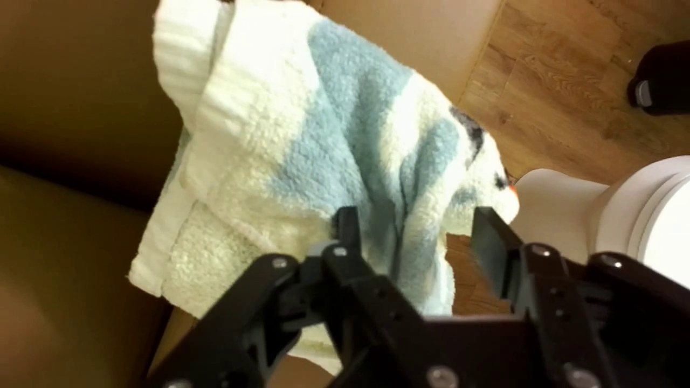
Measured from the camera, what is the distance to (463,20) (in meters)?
0.219

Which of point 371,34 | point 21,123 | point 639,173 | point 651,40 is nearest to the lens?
point 371,34

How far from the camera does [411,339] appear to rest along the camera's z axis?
3.13 inches

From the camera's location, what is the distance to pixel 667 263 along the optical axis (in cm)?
64.2

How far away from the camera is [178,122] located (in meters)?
0.400

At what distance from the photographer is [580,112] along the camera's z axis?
3.599 feet

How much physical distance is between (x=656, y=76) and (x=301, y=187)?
130.7 centimetres

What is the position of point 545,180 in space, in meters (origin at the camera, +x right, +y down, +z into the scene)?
(0.505, -0.037, 1.009)

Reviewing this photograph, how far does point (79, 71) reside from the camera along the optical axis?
361 millimetres

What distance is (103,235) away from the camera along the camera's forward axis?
34.8cm

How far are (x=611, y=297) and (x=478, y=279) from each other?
3.434 feet

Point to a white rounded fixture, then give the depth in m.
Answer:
(560, 208), 0.895 m

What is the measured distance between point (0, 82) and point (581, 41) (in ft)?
3.979

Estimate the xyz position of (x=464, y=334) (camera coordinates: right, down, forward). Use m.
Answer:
(0.027, 0.033, 0.092)

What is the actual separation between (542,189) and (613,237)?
1.048 feet

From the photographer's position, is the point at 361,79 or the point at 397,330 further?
the point at 361,79

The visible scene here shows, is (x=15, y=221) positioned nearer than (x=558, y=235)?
Yes

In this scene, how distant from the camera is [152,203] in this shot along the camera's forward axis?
44.6cm
